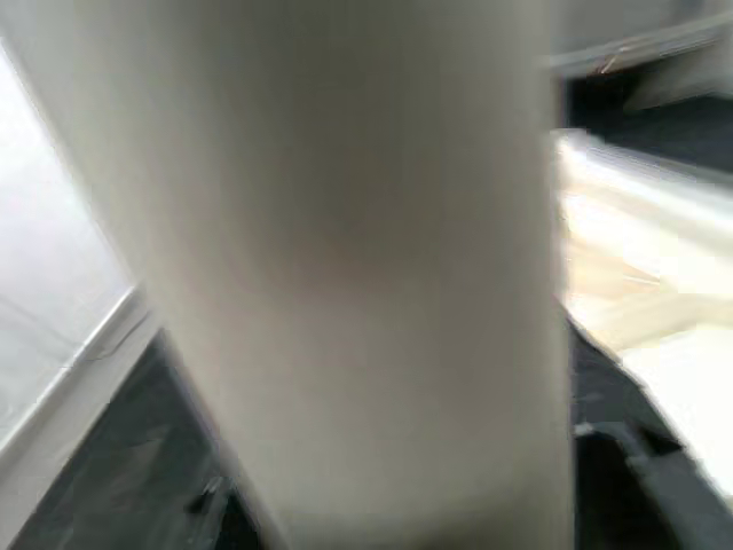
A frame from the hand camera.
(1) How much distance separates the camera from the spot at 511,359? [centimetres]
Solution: 6.8 cm, roughly.
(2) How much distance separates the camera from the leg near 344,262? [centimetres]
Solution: 6.0 cm, roughly.
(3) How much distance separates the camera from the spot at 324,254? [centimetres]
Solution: 6.0 cm, roughly.
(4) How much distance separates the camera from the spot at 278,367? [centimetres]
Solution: 6.4 cm, roughly.
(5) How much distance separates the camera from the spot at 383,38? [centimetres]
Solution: 5.6 cm, roughly.
